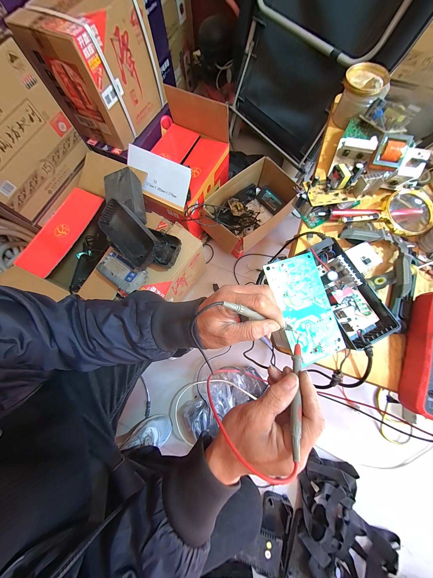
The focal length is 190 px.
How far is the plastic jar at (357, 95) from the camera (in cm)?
42.0
